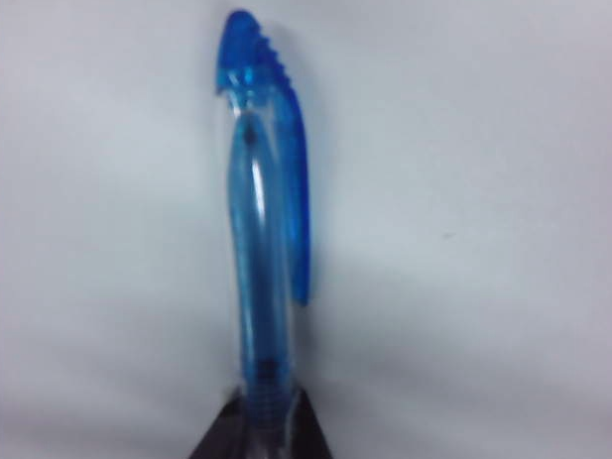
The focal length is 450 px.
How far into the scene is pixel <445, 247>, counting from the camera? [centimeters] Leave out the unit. 8.7
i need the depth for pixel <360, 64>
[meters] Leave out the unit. 0.077
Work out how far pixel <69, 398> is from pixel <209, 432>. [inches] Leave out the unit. 1.5
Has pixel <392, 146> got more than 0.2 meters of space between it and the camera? no
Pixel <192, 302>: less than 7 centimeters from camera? no
